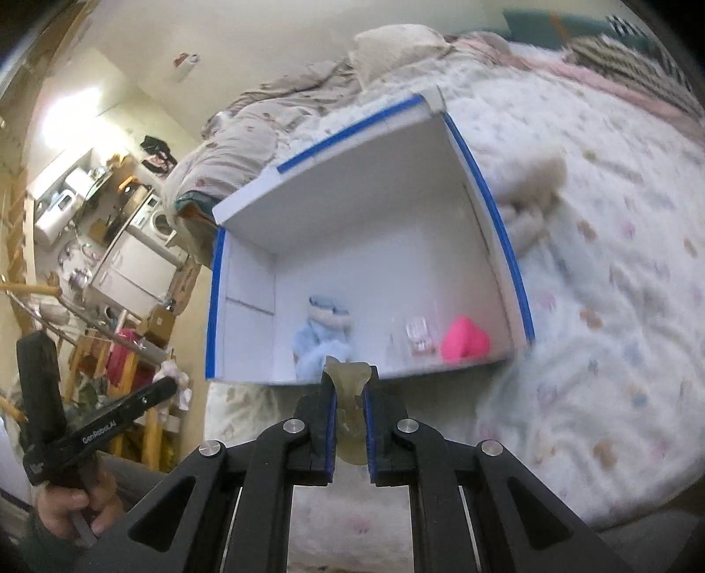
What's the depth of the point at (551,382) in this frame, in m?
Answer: 0.198
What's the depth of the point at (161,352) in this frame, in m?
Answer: 1.553
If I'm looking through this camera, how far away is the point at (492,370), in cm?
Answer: 24.1
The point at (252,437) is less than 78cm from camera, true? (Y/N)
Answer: Y.
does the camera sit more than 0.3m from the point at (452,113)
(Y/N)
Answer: Y.
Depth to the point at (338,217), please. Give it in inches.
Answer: 14.6
